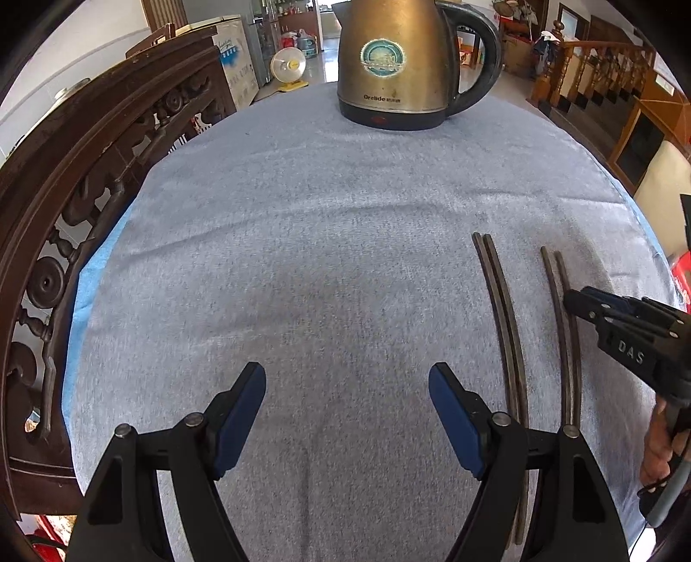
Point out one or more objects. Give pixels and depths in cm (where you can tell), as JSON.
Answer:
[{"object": "brass-coloured electric kettle", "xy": [388, 65]}, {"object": "grey cloth", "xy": [302, 225], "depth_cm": 21.6}]

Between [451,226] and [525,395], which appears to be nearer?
[525,395]

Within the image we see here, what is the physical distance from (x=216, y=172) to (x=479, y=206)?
0.964 ft

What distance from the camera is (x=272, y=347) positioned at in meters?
0.170

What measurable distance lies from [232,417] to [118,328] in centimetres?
20.4

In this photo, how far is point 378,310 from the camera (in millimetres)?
177

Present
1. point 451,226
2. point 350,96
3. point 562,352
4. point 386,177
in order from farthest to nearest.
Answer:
point 350,96 > point 386,177 > point 451,226 > point 562,352

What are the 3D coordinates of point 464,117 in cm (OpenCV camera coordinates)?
(18.1, -27.2, 30.5)

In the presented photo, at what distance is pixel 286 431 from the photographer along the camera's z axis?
0.477 ft

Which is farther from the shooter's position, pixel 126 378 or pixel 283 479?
pixel 126 378

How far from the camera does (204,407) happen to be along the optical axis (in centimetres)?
15.3

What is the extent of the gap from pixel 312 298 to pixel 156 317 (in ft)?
0.454

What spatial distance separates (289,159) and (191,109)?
0.409m

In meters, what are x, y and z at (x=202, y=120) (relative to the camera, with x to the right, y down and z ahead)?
(-0.368, -0.454, 0.499)

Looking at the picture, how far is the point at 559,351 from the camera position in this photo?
151 millimetres

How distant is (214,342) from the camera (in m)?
0.174

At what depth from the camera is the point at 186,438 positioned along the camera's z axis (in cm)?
6.2

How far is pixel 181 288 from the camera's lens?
196 millimetres
